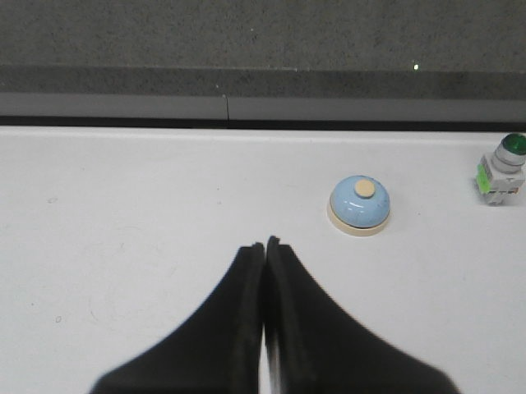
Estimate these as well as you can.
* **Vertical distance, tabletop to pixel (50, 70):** 8.8 centimetres
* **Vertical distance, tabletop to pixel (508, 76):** 9.0 centimetres
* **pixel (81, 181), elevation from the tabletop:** 0.0 centimetres
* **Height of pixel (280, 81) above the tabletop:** 8.0 centimetres
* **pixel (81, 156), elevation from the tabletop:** 0.0 centimetres
